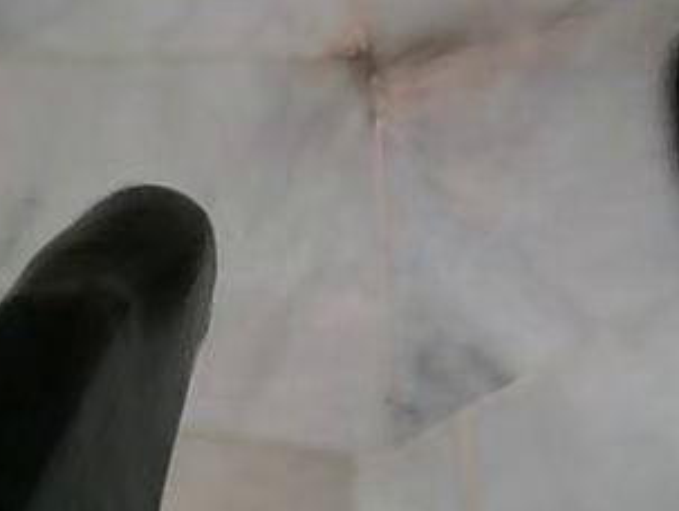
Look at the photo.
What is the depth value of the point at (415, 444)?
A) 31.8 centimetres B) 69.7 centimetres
B)

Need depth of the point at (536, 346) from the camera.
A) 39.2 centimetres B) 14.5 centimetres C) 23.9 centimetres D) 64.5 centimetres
D)

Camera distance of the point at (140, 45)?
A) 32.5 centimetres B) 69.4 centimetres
B)

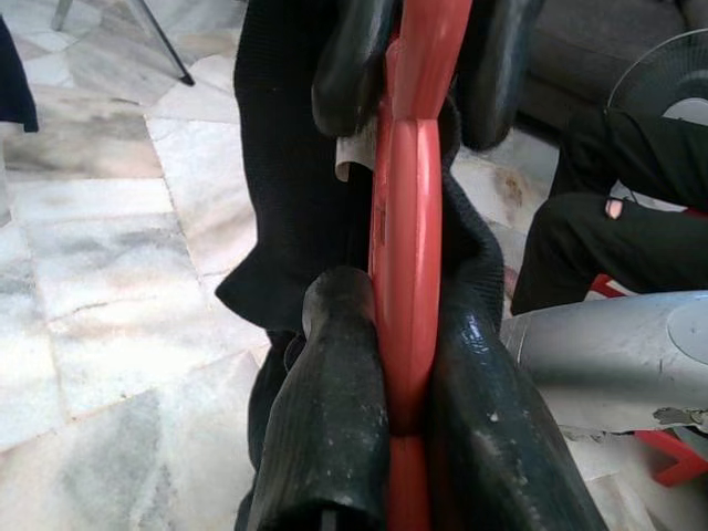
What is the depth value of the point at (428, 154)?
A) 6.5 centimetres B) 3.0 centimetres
A)

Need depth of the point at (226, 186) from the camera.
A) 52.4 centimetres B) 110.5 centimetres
B)

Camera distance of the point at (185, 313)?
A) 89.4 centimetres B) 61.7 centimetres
A)

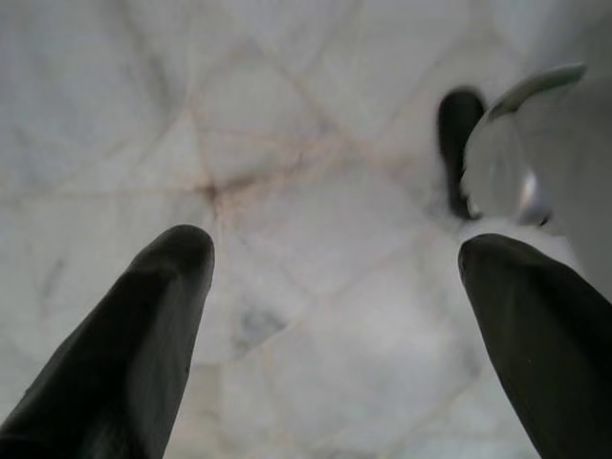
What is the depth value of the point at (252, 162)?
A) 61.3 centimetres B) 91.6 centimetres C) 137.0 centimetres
A)

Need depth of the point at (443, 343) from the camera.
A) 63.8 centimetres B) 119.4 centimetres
A)

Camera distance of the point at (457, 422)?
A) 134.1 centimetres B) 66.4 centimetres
B)

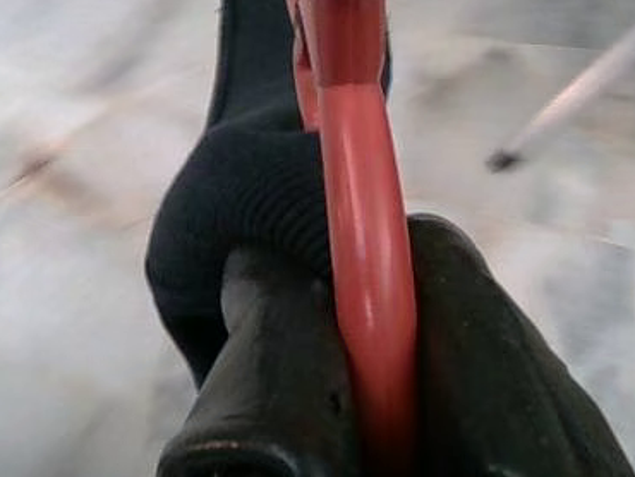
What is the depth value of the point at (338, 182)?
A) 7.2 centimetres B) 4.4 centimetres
A)

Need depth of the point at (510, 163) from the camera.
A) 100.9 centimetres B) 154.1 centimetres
A)

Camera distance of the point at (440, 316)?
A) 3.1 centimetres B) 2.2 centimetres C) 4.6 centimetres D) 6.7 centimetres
D)

